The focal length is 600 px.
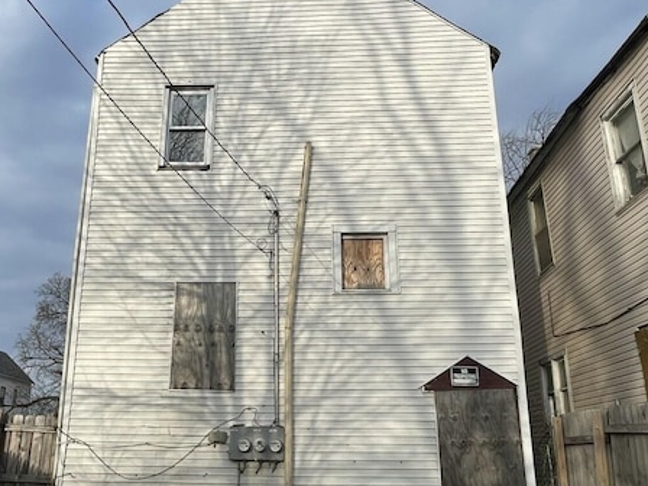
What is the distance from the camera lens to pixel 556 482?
857cm

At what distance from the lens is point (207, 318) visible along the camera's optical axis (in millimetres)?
8661

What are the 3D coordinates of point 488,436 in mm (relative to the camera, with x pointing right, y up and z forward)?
(2174, -2575, 8196)

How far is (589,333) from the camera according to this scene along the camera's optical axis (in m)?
10.9

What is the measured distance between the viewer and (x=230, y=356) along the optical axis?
27.9ft

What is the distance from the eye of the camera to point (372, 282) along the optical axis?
8943 mm

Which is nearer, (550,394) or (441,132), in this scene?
(441,132)

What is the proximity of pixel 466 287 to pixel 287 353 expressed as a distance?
2737 millimetres

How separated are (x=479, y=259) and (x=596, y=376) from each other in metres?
3.46

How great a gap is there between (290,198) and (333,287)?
1.55 m

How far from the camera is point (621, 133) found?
9906 mm

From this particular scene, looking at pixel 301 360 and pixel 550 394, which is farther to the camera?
pixel 550 394

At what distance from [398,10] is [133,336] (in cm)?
688

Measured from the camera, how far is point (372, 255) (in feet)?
29.8

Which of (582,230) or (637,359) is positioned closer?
(637,359)

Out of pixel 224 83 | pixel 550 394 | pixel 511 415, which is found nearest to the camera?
pixel 511 415

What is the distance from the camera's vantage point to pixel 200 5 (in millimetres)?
10471

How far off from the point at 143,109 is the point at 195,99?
0.87 meters

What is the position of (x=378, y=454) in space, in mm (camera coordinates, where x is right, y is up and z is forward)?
(712, -2813, 8038)

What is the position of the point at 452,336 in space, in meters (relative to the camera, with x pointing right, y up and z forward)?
(1.78, -1.31, 8.60)

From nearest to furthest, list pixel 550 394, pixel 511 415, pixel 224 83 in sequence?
pixel 511 415, pixel 224 83, pixel 550 394

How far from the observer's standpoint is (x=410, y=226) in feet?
30.1

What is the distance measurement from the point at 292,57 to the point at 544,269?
22.2ft
